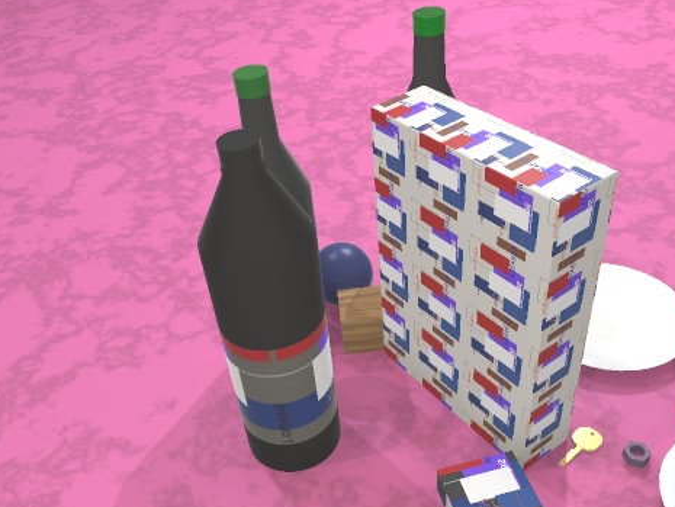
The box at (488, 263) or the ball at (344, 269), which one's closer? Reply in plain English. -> The box is closest.
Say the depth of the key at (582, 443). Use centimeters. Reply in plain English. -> Roughly 62.7 cm.
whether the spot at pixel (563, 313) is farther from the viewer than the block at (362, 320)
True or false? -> False.
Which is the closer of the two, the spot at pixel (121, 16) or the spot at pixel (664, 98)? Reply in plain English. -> The spot at pixel (664, 98) is nearer.
